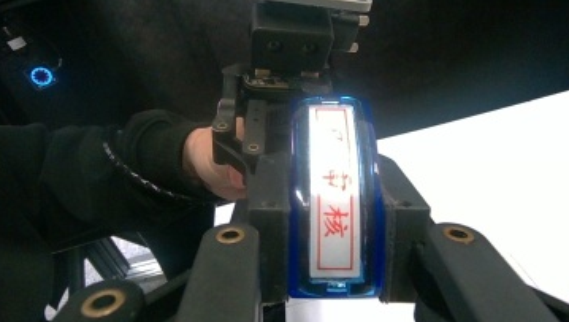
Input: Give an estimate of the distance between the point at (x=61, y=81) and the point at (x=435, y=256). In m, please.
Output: 1.379 metres.
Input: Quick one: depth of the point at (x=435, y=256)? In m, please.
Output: 0.065 metres.
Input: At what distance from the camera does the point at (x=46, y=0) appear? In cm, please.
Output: 99.9 centimetres.
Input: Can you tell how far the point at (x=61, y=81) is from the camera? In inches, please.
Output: 46.0 inches.
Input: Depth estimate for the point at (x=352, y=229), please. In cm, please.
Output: 7.9 centimetres.
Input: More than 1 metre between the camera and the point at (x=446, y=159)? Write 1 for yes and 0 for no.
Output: 0
